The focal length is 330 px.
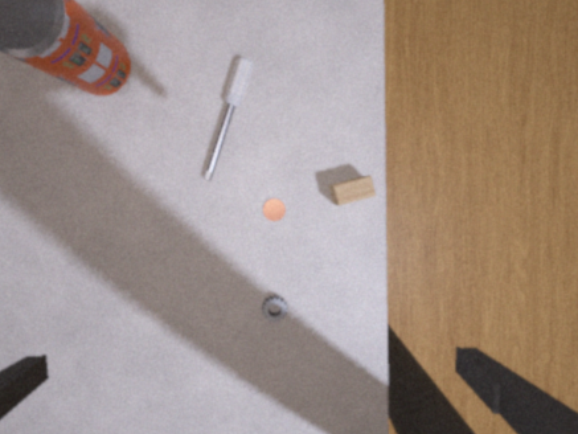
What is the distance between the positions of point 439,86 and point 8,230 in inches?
44.24

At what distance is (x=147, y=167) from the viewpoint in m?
0.365

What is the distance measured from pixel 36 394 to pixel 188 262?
24.2cm

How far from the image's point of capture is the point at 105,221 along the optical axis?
1.210ft

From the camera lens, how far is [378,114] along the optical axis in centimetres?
37.0

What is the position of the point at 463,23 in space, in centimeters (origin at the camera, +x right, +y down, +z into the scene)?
(53.3, -59.4, 103.3)

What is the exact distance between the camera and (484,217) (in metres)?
1.102

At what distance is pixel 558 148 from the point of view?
1.088 metres

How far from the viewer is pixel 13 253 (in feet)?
1.208

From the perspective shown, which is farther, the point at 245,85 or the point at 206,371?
the point at 206,371

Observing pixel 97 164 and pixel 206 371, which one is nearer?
pixel 97 164

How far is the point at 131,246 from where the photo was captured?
0.373 metres

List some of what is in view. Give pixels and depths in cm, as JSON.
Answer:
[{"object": "screwdriver", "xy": [232, 102], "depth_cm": 34.5}, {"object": "can", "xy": [49, 31], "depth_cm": 23.2}, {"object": "coin", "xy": [274, 209], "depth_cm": 37.4}, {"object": "block", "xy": [352, 191], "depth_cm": 34.3}, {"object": "gear", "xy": [279, 312], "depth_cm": 38.1}]

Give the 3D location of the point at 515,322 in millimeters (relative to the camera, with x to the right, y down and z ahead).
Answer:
(743, 345, 1145)

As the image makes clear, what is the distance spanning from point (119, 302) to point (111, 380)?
3.74 inches

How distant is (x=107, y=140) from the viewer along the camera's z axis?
360mm

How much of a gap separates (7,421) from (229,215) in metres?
0.363
